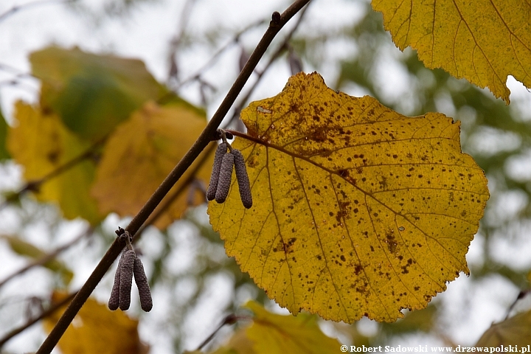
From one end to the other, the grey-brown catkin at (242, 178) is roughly 2 centimetres.
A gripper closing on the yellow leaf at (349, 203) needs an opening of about 8 centimetres.
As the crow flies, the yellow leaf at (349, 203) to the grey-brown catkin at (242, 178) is 4 centimetres.
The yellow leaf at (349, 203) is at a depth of 27 centimetres.
